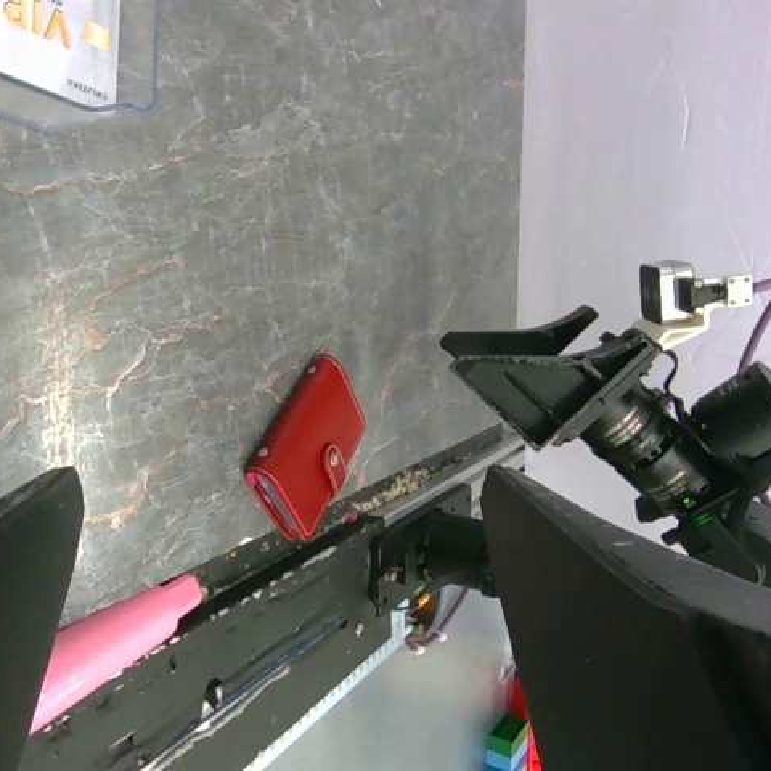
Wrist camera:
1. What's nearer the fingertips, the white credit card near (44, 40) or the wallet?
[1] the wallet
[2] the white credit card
2
